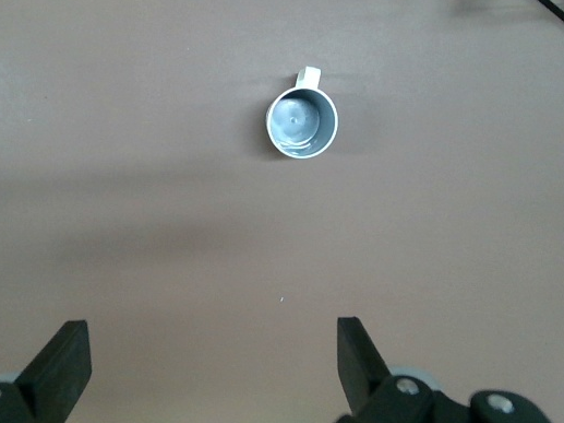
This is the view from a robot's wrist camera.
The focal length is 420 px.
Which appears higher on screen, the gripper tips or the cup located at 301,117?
The cup located at 301,117.

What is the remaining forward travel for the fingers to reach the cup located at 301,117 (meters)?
0.421 meters.

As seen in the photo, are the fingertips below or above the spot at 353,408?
Above.

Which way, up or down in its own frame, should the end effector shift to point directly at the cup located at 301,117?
Up.

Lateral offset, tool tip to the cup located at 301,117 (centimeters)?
Right: 9.5 centimeters.

